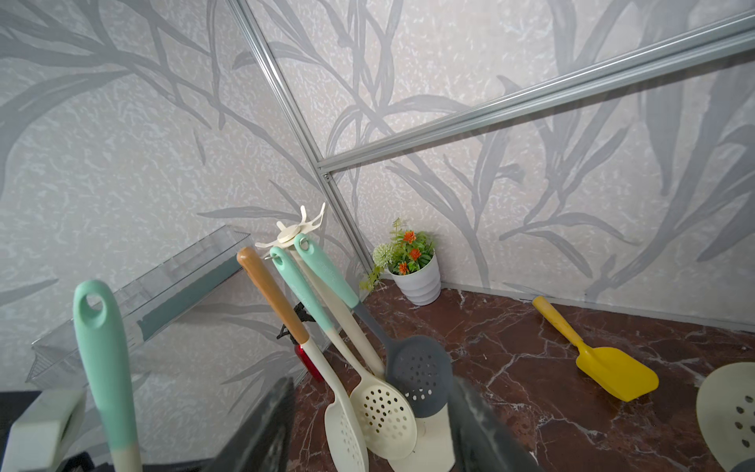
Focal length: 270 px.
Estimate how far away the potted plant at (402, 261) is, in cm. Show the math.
Physical size ≈ 17.7 cm
Endpoints: (373, 250), (439, 275)
Size in the image = √((439 - 373)² + (275 - 250)²) = 71 px
Depth = focal length · physical size / size in the image = 270 · 17.7 / 71 = 67.3 cm
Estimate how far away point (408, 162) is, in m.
0.62
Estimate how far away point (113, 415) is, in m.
0.17
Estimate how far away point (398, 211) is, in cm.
72.1
